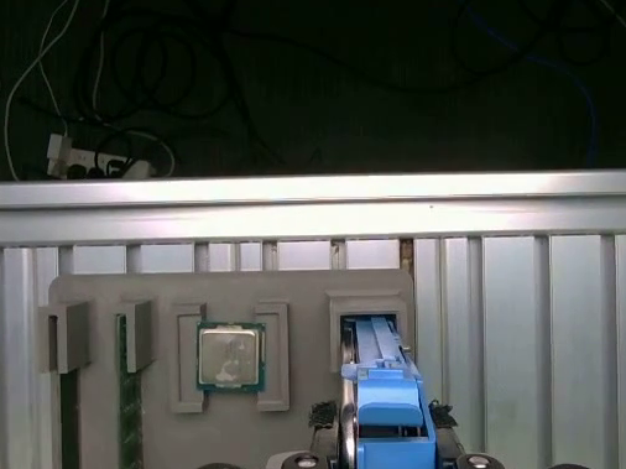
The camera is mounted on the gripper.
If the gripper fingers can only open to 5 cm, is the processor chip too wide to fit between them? nope
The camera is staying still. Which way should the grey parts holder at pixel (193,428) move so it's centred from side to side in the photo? right
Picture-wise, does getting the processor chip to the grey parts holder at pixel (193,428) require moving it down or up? down
